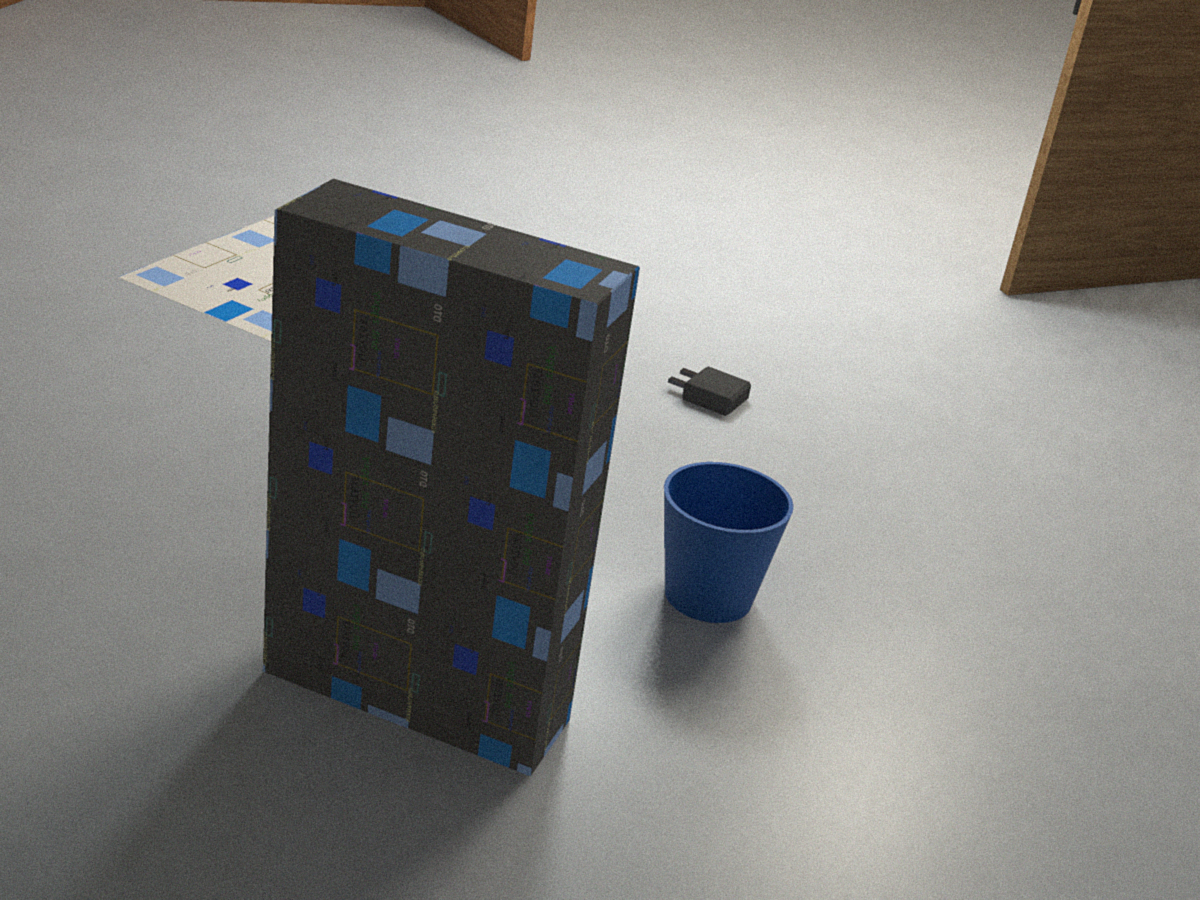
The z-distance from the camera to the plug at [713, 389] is 51.6 inches.
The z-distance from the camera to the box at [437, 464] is 32.5 inches.
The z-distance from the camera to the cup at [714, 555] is 39.9 inches.
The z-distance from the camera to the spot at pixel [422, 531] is 33.4 inches.
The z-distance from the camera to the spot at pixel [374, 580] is 34.6 inches.
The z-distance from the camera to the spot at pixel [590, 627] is 40.5 inches.
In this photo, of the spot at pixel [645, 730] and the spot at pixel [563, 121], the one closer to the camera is the spot at pixel [645, 730].
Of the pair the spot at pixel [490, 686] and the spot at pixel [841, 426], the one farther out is the spot at pixel [841, 426].
